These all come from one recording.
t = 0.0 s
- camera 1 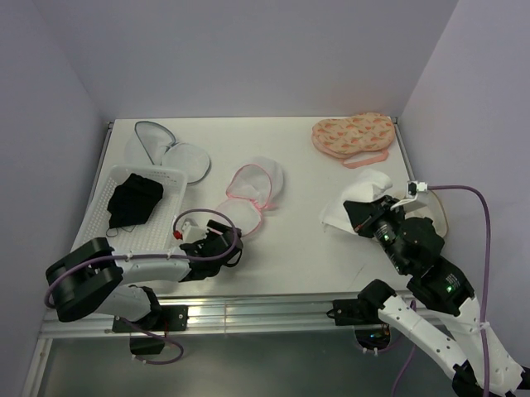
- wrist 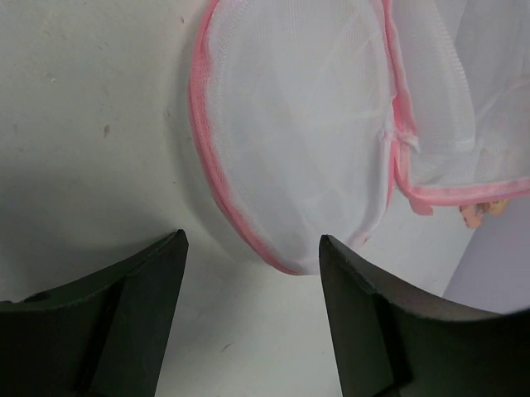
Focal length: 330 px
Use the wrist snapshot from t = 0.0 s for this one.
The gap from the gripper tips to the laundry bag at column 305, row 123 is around 81 millimeters.
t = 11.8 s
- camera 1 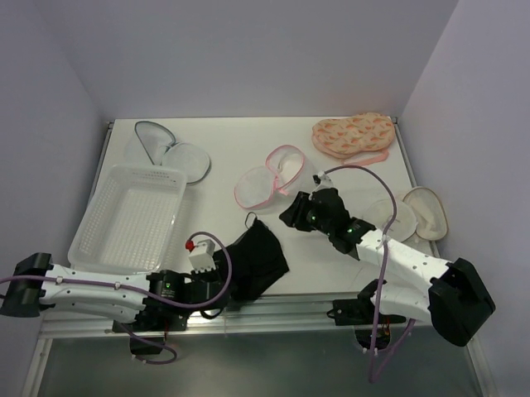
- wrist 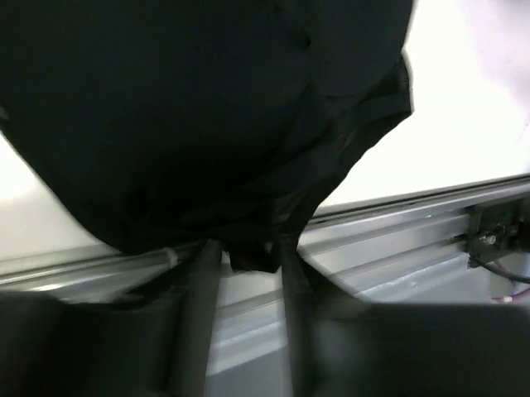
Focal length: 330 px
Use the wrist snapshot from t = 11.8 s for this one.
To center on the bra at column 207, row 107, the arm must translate left.
